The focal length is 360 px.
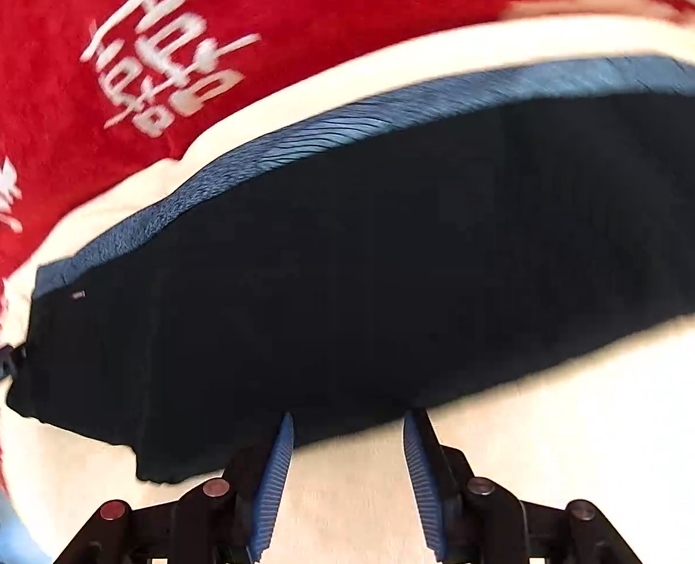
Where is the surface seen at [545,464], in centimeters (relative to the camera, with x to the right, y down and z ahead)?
(10.0, 8.7, 14.1)

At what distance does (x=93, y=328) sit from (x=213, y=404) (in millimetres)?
200

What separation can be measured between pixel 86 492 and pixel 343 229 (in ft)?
1.365

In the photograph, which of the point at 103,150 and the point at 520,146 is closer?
the point at 520,146

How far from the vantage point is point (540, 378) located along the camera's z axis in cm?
15.5

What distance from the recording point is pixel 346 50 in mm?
238

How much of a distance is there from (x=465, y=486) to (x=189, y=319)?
0.699ft

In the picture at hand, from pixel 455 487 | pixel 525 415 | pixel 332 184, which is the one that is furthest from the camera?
pixel 332 184

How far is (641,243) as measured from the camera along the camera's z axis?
13.1cm

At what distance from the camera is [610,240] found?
0.139m

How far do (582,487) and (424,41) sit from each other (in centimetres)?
31.3

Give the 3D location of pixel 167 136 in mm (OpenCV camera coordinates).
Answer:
(-185, -158, 318)

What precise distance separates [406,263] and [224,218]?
140 millimetres

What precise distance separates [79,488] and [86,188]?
1.248 ft

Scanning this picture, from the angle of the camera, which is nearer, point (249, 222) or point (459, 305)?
point (459, 305)

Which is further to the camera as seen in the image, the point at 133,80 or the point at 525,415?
the point at 133,80

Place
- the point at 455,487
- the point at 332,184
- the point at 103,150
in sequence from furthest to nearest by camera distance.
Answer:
the point at 103,150 > the point at 332,184 > the point at 455,487

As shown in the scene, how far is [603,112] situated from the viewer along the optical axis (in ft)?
0.505

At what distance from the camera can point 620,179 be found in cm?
14.0

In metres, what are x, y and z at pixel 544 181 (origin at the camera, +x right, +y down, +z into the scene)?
(0.100, -0.054, 0.158)

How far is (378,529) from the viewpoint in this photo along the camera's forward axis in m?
0.163

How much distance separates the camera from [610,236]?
0.456 ft

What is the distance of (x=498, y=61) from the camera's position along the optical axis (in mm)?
204
